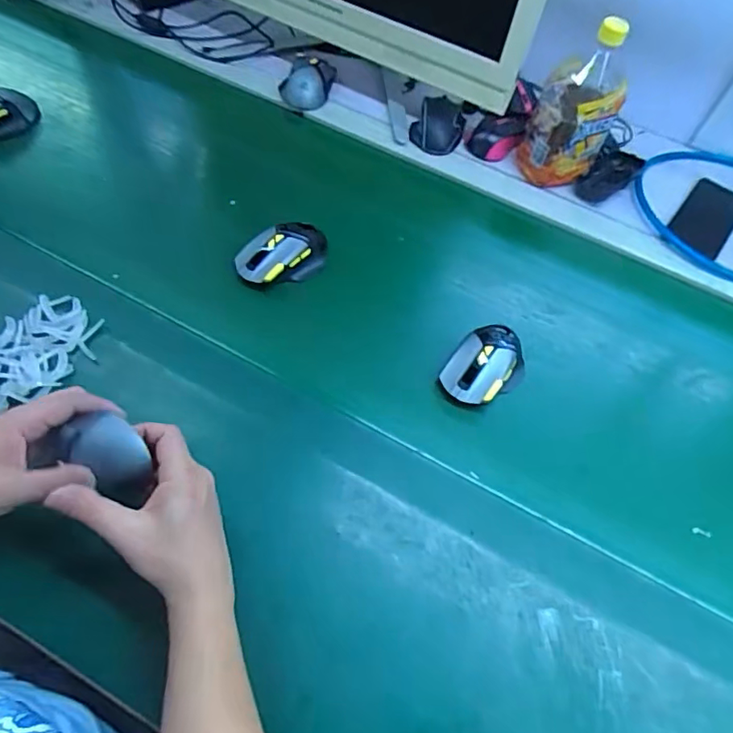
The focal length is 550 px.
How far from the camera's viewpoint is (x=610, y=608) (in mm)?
476

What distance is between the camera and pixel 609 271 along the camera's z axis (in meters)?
0.683

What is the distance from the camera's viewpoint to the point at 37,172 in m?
0.737

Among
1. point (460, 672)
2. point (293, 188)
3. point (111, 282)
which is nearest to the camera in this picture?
point (460, 672)

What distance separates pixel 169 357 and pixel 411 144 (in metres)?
0.449

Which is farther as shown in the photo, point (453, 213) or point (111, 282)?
point (453, 213)

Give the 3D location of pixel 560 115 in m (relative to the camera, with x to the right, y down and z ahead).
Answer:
(0.240, -0.311, 0.676)

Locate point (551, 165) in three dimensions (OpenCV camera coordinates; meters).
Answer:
(0.240, -0.261, 0.709)

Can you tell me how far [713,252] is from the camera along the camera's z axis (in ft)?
2.342

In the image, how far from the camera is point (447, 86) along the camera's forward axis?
74.7 centimetres

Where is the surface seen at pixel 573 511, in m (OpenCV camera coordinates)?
(0.204, 0.144, 0.540)

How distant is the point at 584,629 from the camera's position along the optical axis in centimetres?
46.7

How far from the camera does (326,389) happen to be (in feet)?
1.903

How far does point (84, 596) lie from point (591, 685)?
42.6 centimetres

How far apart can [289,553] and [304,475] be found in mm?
72

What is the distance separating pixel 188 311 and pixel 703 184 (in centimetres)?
72.9

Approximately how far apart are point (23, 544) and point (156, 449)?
0.486ft

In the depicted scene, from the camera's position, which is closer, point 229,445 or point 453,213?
point 229,445

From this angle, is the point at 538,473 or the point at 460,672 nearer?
the point at 460,672

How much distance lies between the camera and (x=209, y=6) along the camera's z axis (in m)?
0.886

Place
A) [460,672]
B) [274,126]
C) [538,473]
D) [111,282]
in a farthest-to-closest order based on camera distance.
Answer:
[274,126], [111,282], [538,473], [460,672]

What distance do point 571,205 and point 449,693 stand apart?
60.5 cm

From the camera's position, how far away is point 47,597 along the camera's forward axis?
0.449 metres
